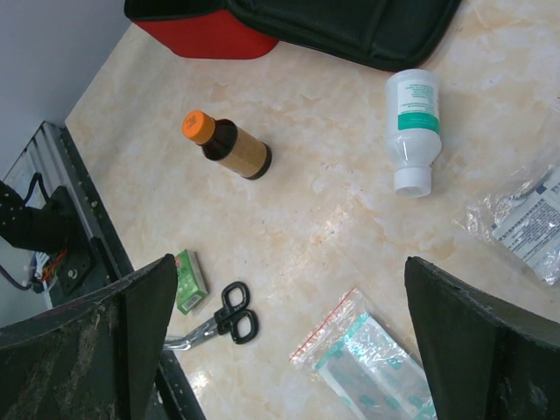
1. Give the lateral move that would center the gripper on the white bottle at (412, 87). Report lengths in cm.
right: 9.5
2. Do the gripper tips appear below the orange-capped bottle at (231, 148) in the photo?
yes
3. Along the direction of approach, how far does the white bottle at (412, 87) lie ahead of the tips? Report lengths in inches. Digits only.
7.6
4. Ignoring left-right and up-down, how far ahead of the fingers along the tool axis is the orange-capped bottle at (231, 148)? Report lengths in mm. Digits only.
205
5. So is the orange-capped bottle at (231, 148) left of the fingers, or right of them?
left
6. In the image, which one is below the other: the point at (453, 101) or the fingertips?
the fingertips
